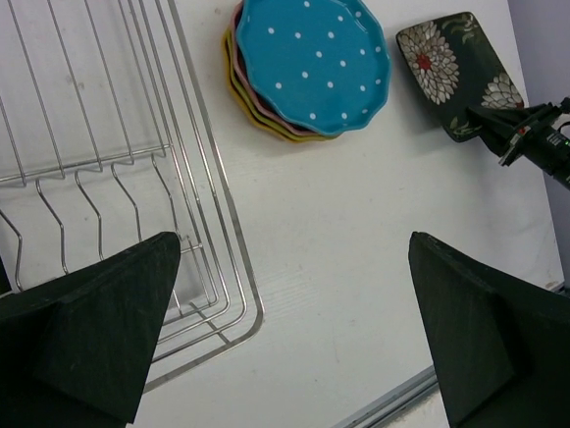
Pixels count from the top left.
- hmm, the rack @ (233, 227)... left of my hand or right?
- left
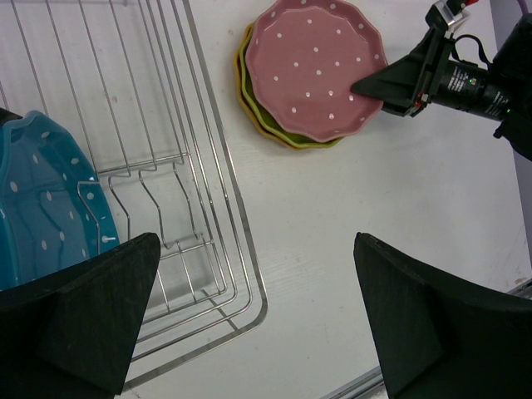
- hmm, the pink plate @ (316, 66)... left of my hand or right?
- right
